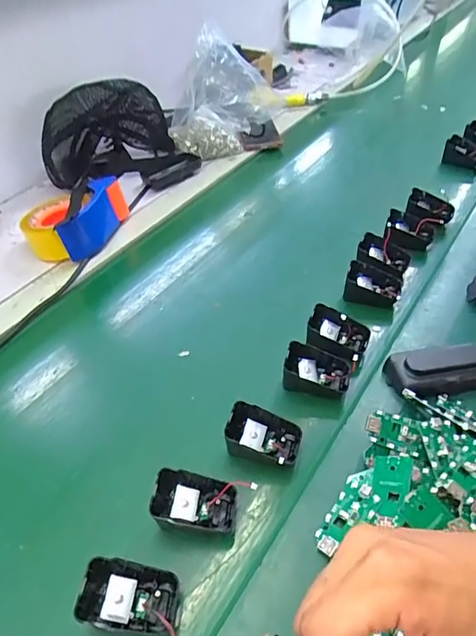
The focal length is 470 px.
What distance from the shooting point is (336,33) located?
1445 millimetres

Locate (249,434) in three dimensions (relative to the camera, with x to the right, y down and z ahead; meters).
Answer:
(0.011, 0.109, 0.442)

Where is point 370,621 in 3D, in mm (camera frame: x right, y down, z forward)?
(54, 124, 193)

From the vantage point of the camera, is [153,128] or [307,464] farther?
[153,128]

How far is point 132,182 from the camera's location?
0.835m

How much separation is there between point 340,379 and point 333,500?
127 millimetres

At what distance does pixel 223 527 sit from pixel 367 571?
0.215 meters

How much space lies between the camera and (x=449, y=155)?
84.7cm

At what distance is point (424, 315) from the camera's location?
566 millimetres

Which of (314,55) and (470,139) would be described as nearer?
(470,139)

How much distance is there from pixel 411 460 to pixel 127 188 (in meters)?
0.649

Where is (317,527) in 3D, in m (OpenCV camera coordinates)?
(0.066, 0.172, 0.390)

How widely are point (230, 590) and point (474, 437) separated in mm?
246

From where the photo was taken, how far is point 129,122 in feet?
2.921

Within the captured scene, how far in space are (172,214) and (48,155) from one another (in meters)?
0.226

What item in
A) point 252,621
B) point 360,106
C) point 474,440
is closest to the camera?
point 252,621

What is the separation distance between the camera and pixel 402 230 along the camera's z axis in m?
0.669

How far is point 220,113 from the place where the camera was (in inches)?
34.13

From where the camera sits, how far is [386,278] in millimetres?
595

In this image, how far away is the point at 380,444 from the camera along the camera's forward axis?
424 millimetres

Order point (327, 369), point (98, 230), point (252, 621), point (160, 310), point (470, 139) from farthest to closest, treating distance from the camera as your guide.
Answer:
point (470, 139) > point (98, 230) > point (160, 310) > point (327, 369) > point (252, 621)

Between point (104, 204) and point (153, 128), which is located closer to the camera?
point (104, 204)

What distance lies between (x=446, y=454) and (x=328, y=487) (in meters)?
0.105
